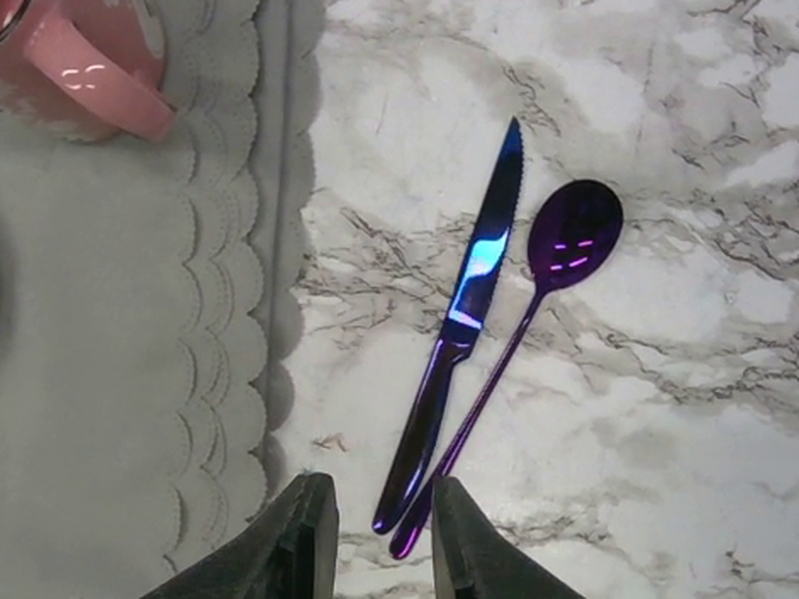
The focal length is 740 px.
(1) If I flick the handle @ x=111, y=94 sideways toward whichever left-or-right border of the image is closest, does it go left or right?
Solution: left
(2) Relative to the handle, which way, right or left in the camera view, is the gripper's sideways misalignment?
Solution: right
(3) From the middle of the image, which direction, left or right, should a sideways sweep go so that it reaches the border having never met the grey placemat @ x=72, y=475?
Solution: right
